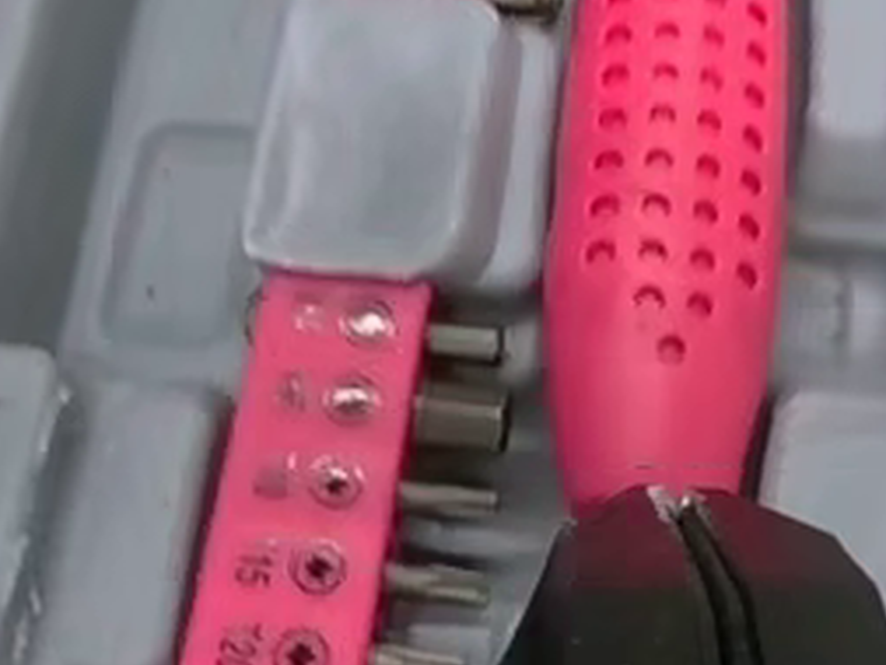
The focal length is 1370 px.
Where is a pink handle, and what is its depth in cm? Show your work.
Pixel: (677, 96)
Edges: (571, 50), (787, 71)
Apparent span = sqrt((787 - 571)**2 + (71 - 50)**2) = 217 px
Actual span ~ 2.2 cm
Depth = focal length * actual span / apparent span = 1370 * 2.2 / 217 = 13.9 cm
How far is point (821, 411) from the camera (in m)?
0.124
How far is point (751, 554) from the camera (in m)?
0.084
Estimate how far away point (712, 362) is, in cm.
12.4
